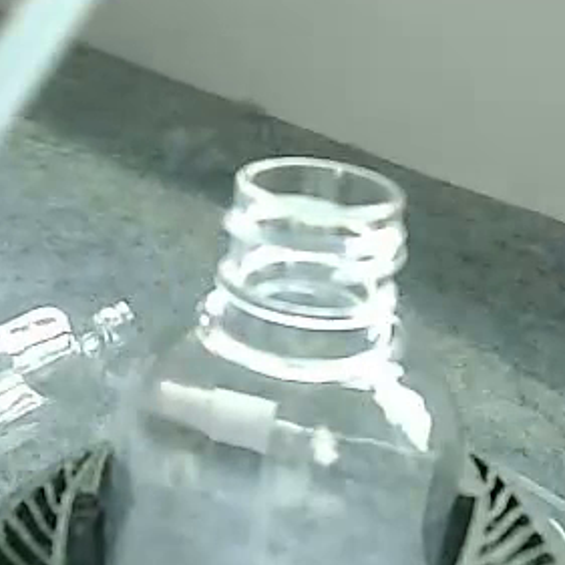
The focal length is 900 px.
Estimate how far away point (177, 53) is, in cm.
53.3
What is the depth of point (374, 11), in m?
0.464
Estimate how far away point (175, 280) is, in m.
0.369
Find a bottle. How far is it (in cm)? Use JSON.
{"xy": [286, 475], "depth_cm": 9.9}
